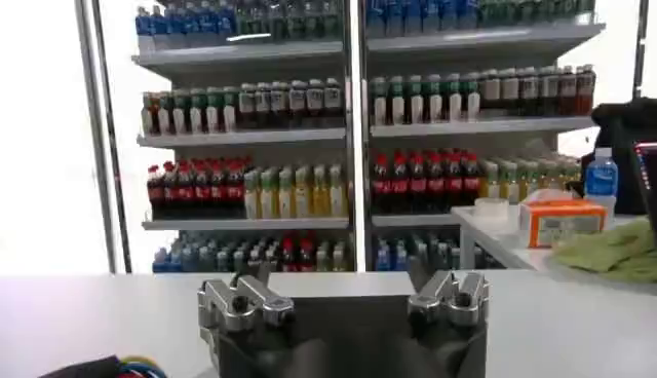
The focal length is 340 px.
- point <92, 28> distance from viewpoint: 199 cm
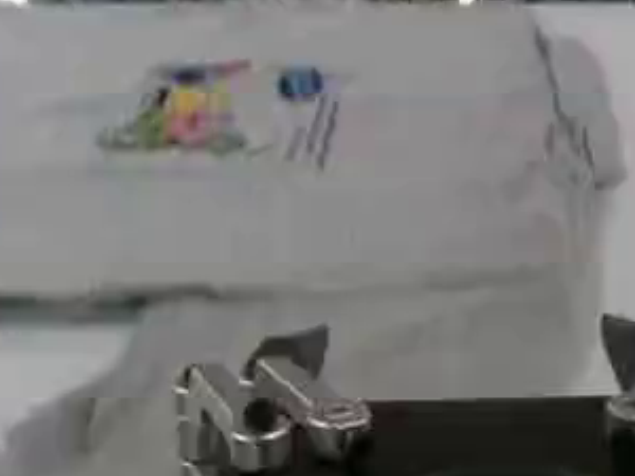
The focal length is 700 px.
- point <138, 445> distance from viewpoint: 29 cm
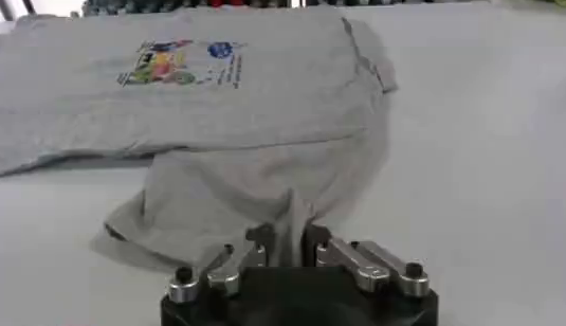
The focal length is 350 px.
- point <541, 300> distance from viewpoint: 21 cm
